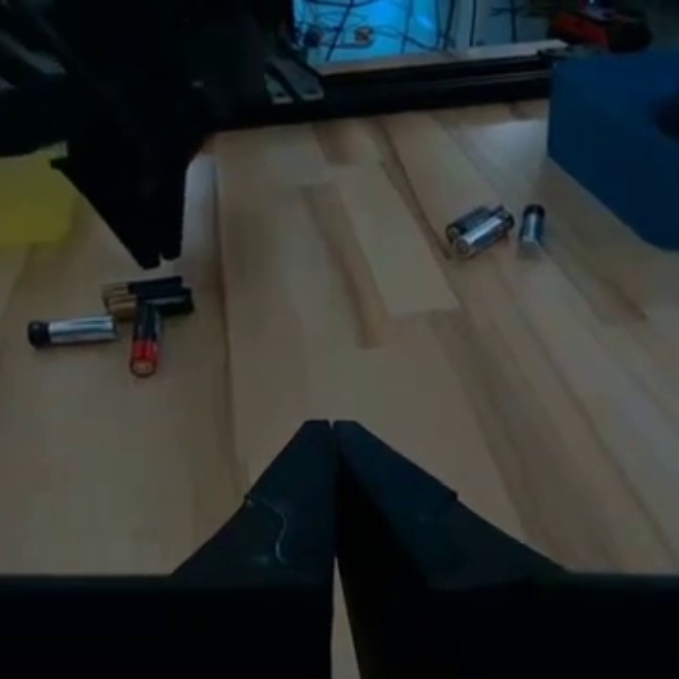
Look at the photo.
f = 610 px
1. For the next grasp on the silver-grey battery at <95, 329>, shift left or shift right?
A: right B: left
B: left
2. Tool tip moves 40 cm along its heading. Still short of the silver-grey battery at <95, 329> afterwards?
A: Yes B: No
B: No
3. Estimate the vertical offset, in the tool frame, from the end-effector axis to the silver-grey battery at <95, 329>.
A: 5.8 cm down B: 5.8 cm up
A: 5.8 cm down
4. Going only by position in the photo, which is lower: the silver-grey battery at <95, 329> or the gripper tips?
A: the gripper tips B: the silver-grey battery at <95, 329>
A: the gripper tips
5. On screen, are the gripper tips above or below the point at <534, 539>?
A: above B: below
A: above
